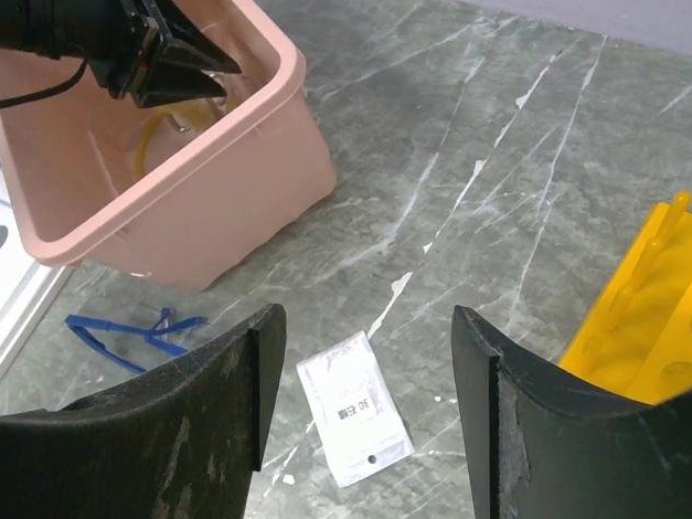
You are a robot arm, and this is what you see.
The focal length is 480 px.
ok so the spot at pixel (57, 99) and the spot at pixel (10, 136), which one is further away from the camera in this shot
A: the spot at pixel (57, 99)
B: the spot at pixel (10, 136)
A
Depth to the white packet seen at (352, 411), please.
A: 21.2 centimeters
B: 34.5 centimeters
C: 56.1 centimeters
B
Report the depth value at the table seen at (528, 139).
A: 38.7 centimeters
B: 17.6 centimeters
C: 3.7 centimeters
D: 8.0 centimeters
A
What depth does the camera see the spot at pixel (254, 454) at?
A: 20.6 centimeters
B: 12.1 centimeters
B
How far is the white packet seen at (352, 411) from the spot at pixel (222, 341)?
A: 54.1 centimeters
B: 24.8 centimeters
B
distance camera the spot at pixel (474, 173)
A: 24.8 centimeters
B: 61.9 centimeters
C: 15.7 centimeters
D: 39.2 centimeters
D
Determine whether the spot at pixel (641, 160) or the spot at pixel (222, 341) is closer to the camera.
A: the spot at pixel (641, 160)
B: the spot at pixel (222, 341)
B
